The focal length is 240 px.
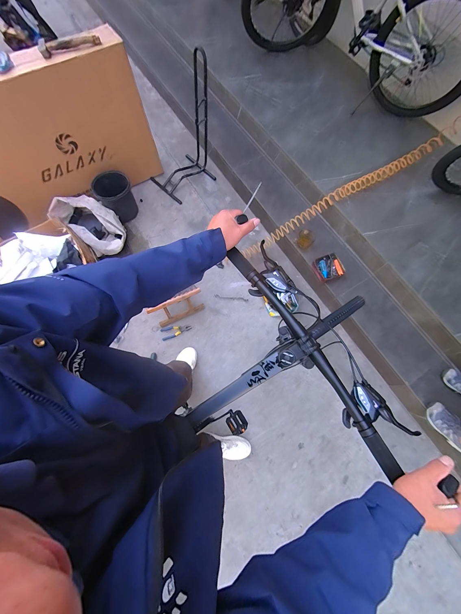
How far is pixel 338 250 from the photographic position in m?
1.504

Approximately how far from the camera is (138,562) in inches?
8.08

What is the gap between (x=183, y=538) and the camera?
0.954 feet

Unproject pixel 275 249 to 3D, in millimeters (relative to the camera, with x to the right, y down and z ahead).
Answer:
(297, -383, 1611)

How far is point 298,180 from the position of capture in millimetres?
1596

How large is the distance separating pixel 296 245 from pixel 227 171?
2.682ft

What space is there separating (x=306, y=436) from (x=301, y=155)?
1736 millimetres

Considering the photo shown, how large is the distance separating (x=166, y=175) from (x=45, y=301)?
73.59 inches

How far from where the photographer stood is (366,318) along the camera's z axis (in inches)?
55.44

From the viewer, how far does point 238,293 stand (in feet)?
5.217

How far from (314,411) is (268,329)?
1.733ft

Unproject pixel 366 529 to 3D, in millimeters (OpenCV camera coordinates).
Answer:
(209, 344, 373)

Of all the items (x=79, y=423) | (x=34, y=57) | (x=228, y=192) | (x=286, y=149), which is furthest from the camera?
(x=228, y=192)

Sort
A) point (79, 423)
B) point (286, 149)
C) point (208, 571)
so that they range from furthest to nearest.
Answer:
point (286, 149) → point (208, 571) → point (79, 423)

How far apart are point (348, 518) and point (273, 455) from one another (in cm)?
101.7

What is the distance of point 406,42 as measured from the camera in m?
1.353

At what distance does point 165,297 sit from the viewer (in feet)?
1.616

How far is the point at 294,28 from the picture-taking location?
1755 millimetres

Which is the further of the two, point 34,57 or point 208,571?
point 34,57

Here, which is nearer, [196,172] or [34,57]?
[34,57]

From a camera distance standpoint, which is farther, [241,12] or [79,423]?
[241,12]

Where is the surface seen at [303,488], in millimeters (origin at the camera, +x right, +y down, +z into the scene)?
(372, 931, 1239)

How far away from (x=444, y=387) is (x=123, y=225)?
2156mm
